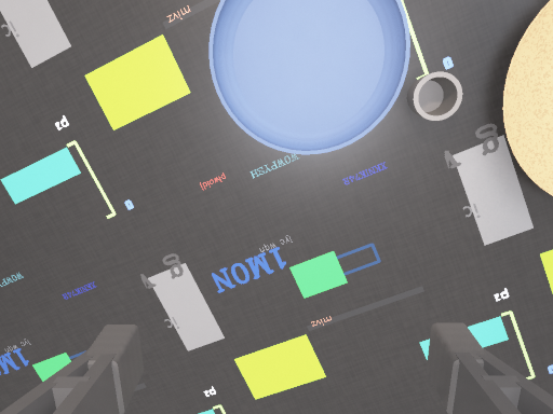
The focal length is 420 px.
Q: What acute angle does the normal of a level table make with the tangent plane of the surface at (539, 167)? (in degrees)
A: 63 degrees.
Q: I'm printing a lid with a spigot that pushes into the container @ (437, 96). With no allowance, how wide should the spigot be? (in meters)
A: 0.029m.
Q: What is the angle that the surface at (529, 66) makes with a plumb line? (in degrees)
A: 66 degrees.
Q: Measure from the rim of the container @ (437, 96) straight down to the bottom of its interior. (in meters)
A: 0.030m.
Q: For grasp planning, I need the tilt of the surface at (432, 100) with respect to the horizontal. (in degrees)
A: 0 degrees.
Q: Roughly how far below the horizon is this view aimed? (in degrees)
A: 74 degrees.
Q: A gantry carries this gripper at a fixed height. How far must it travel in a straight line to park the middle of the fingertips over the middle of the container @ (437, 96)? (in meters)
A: 0.115m.
